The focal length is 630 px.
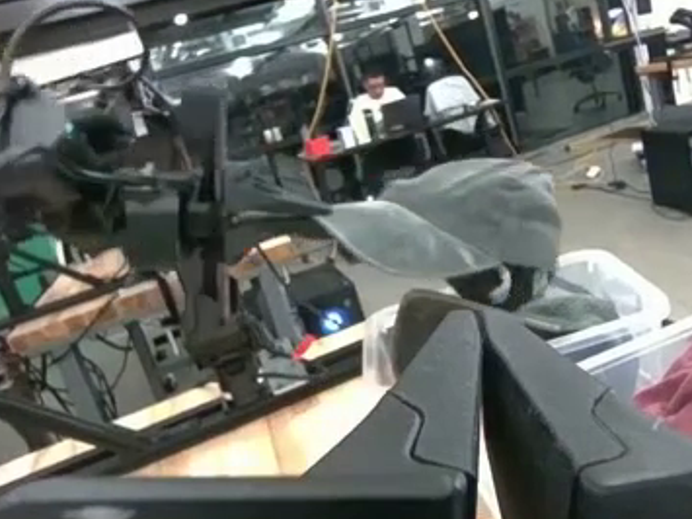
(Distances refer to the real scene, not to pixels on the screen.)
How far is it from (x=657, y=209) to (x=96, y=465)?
3338 millimetres

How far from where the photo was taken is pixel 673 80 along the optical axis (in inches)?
139.29

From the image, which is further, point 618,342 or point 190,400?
point 190,400

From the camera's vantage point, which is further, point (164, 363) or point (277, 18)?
point (277, 18)

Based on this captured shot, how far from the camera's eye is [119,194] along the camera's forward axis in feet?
1.530

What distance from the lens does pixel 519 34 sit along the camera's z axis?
475.7cm

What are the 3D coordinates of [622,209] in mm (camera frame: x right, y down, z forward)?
(1624, -291, 3553)

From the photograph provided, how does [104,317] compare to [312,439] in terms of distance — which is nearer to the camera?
[312,439]

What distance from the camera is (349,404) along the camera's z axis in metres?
0.794

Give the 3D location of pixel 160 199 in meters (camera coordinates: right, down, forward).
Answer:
(-0.128, -0.042, 0.465)

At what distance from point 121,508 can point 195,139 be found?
0.446 metres

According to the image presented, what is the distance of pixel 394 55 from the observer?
15.447 ft

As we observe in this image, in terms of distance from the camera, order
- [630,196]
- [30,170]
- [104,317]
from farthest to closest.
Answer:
[630,196] → [104,317] → [30,170]

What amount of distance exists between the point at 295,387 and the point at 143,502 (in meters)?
0.831

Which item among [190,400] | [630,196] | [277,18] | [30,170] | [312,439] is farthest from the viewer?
[277,18]

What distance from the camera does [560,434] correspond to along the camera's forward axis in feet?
0.211

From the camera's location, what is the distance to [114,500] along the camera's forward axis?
36mm

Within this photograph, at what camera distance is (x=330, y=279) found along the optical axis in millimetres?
2458

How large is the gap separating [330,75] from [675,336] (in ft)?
14.793

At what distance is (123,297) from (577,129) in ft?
13.802

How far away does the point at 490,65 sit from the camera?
478.9 centimetres

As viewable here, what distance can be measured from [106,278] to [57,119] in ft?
5.017

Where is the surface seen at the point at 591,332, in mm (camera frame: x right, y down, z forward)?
(186, 56, 465)
